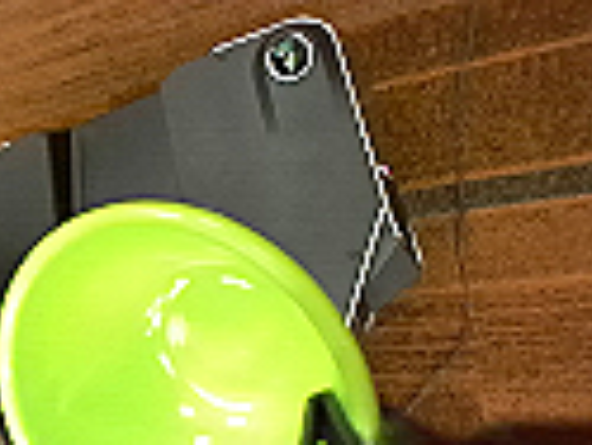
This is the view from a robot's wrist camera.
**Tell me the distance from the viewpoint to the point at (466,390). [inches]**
26.8 in

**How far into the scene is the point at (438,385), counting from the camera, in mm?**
691 mm

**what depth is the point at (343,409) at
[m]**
0.137 m

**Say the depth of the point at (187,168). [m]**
0.495 m

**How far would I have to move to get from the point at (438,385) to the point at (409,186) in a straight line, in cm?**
32.3 cm

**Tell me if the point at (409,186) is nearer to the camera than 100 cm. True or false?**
true

